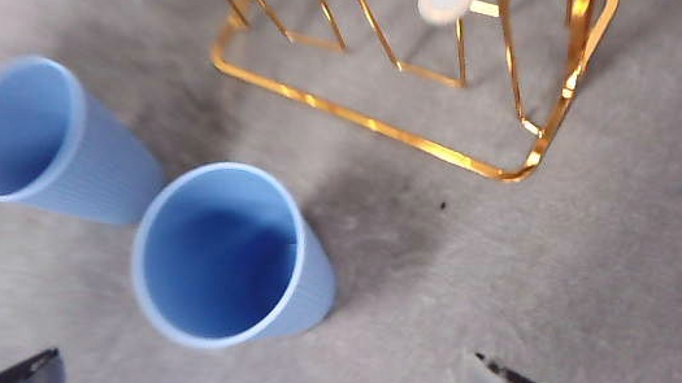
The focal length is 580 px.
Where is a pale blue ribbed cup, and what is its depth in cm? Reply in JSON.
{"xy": [42, 144], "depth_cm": 37.3}
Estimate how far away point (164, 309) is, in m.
0.256
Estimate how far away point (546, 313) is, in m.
0.305
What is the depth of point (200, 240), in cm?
30.1
